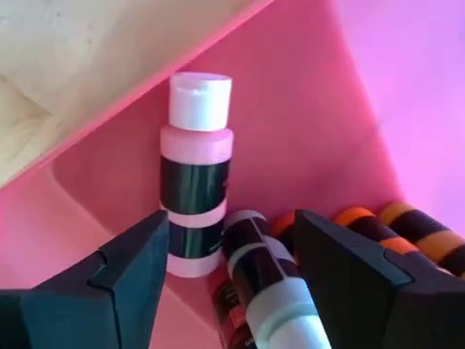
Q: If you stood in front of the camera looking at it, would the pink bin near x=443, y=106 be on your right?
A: No.
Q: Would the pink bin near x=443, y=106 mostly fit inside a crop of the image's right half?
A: Yes.
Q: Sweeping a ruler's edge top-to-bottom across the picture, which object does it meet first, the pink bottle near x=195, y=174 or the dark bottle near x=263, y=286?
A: The pink bottle.
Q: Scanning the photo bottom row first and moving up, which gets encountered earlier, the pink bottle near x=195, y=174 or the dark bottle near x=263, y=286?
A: The dark bottle.
